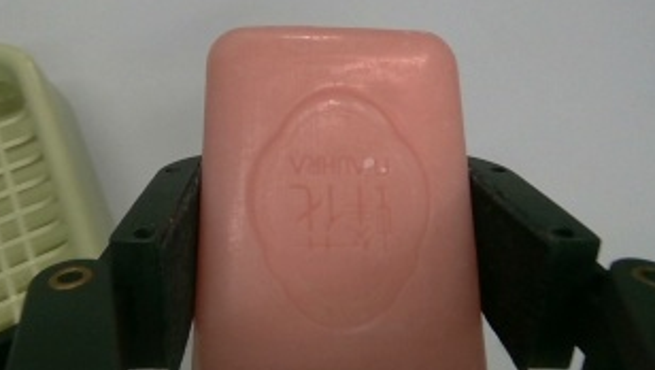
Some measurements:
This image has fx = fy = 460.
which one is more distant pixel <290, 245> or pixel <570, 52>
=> The more distant is pixel <570, 52>.
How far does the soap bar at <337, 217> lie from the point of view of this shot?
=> Close to 0.08 m.
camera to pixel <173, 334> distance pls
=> 0.07 m.
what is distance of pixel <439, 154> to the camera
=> 0.09 m or so.
